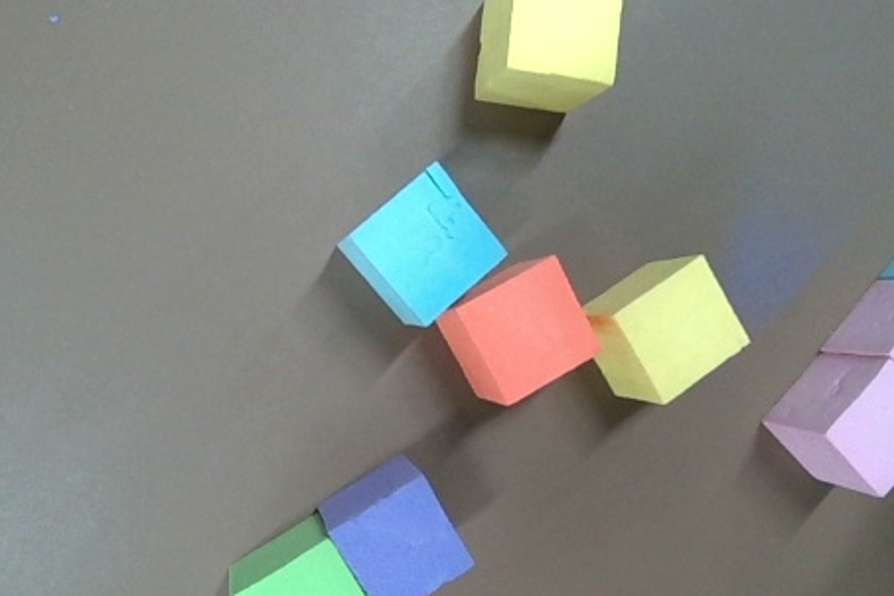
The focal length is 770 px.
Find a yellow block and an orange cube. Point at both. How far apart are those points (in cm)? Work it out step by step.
Yellow block: at (551, 12), depth ≈ 39.2 cm
Orange cube: at (516, 334), depth ≈ 40.6 cm
Difference across the image ≈ 16.6 cm
Depth difference = 40.6 - 39.2 = 1.4 cm
Straight-line distance = sqrt(difference across the image^2 + depth difference^2) = sqrt(16.6^2 + 1.4^2) = 16.7 cm
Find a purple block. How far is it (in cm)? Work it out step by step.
Pixel: (397, 541)
Edges: (359, 478), (430, 592)
Apparent size = sqrt((430 - 359)^2 + (592 - 478)^2) = 134 px
Physical size ≈ 7.7 cm
Distance = focal length * physical size / apparent size = 770 * 7.7 / 134 = 44.2 cm
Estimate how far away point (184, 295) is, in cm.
43.0
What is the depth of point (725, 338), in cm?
43.1
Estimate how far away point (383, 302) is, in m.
0.45
